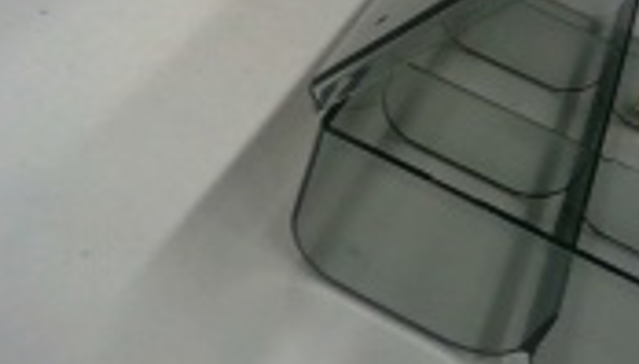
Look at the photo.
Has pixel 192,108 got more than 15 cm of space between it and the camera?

Yes

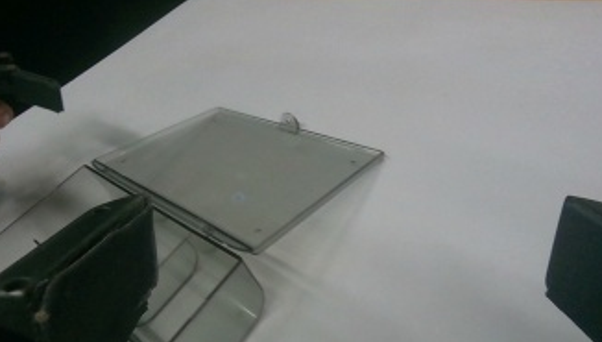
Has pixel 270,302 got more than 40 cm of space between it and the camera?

No

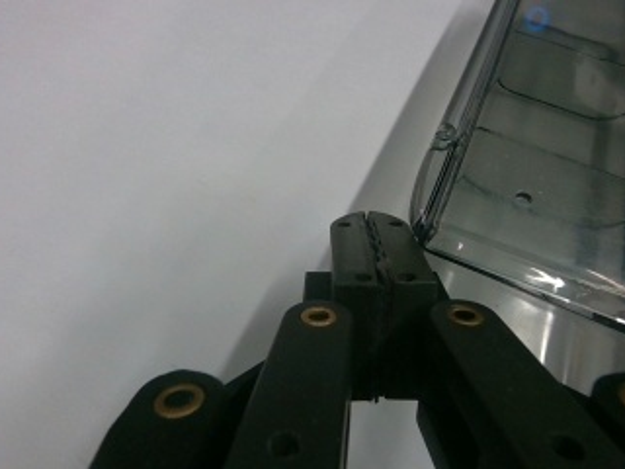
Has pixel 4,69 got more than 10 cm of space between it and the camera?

Yes

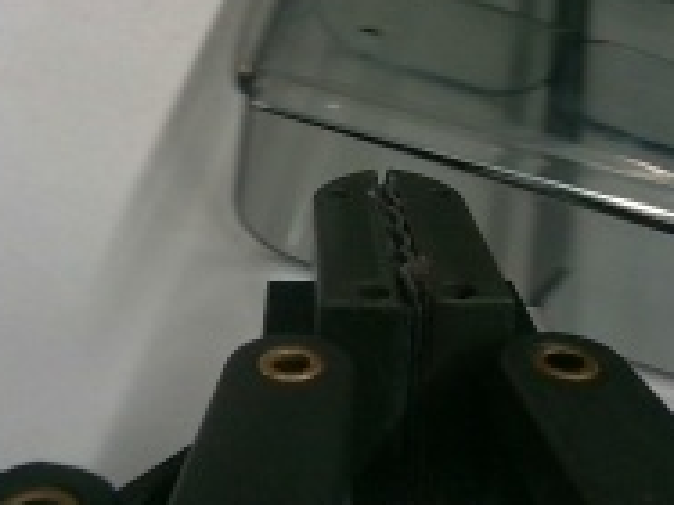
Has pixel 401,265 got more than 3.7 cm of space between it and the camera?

Yes

